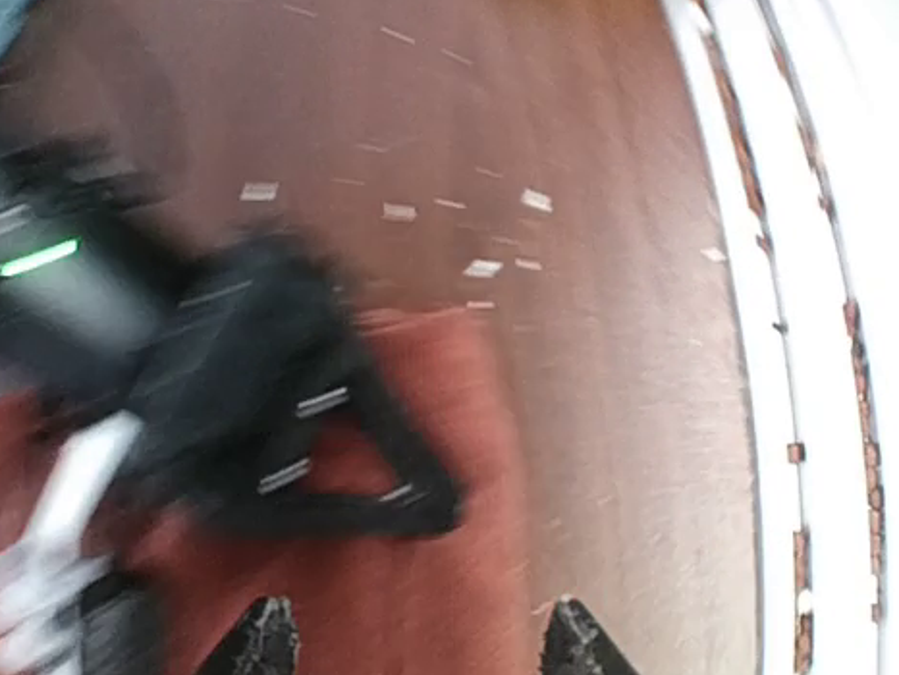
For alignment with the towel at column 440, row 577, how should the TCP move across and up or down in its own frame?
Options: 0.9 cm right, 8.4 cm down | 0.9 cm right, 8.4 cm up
0.9 cm right, 8.4 cm down
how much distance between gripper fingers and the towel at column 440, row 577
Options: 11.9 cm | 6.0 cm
11.9 cm
